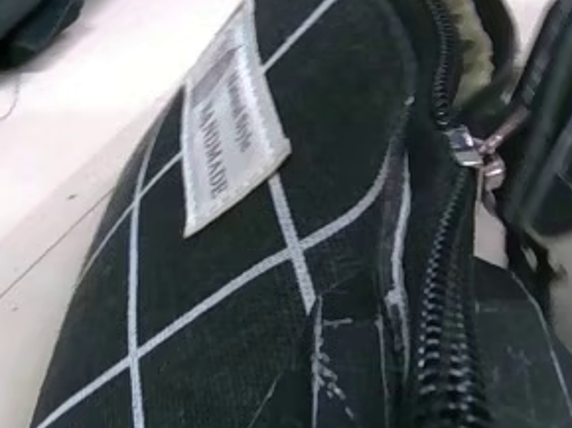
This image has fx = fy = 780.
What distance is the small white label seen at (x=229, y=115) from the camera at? 14.9 cm.
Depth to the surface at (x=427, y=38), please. I'd say 11.1 cm.
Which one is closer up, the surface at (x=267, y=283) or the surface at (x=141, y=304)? That's the surface at (x=267, y=283).
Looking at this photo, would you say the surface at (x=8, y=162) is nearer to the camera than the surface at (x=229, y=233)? No
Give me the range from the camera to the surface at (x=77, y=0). Roughly 37.6 cm from the viewpoint.
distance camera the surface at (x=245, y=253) It's 12.6 cm away.
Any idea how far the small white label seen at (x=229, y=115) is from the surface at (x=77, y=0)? The distance is about 25.6 cm.
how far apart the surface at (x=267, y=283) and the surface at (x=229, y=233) roughly 1.6 cm
